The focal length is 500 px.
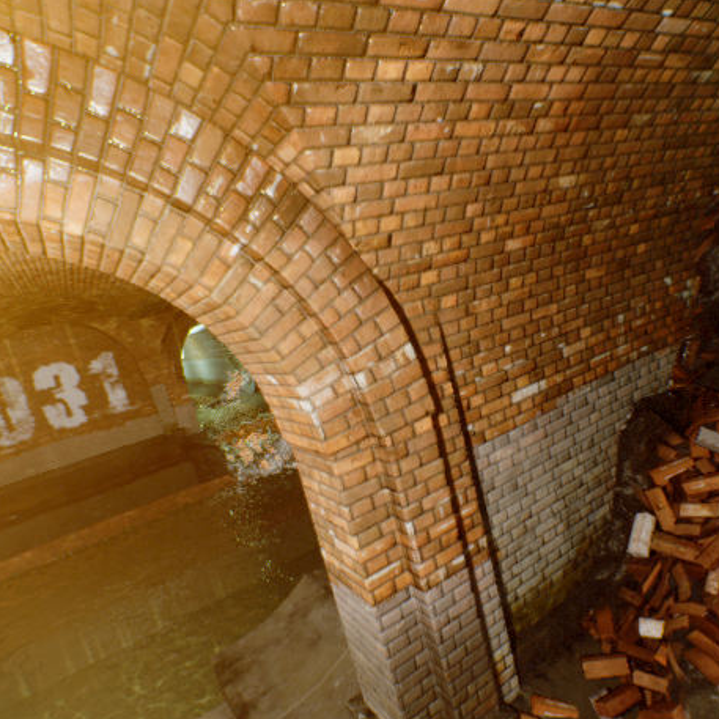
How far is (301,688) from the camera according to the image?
14.9 feet

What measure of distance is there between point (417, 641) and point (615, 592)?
199 centimetres

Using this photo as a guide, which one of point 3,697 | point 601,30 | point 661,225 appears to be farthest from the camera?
point 3,697

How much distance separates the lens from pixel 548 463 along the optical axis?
3897mm

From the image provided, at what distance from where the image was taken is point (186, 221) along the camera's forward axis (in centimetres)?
250

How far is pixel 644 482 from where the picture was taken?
13.6ft

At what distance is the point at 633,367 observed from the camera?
4.43 metres

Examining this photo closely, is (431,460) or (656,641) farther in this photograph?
(656,641)

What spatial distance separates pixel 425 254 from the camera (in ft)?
9.94

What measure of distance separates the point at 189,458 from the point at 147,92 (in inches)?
546

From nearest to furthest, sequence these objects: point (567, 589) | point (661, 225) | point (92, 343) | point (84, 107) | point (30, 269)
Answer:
point (84, 107) → point (567, 589) → point (661, 225) → point (30, 269) → point (92, 343)

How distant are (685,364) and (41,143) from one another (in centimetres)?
517

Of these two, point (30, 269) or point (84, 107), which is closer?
point (84, 107)

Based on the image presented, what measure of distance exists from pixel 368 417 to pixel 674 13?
2815 millimetres

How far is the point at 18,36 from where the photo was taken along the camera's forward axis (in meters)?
2.08

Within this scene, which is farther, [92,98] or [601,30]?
[601,30]

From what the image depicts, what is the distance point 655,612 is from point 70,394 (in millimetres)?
15983

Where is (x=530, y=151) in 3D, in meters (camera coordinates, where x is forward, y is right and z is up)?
(3.06, 1.05, 1.25)

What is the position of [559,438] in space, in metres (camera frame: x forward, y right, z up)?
(3.96, 1.63, -0.64)

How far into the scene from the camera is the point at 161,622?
1423cm

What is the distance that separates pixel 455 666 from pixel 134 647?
45.6 ft

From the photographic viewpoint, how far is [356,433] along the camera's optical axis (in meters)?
2.91

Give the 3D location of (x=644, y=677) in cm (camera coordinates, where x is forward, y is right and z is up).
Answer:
(318, 192, -215)
